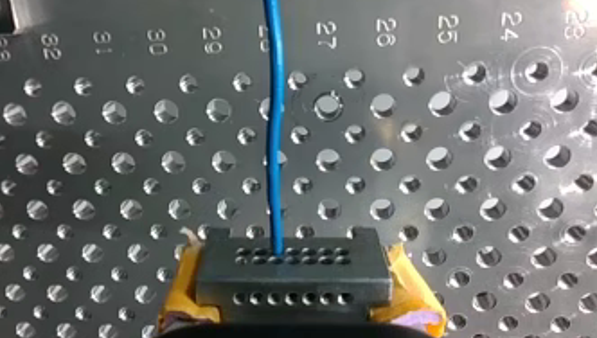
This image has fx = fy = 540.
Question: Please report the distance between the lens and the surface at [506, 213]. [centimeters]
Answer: about 20.4 centimeters

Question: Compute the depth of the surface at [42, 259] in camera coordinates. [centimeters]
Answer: about 22.9 centimeters

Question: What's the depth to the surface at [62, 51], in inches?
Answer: about 7.8 inches

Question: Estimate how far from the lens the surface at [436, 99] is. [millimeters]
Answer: about 192 millimeters

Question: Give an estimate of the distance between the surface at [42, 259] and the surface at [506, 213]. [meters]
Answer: about 0.190 meters

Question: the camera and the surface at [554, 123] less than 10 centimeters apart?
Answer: no

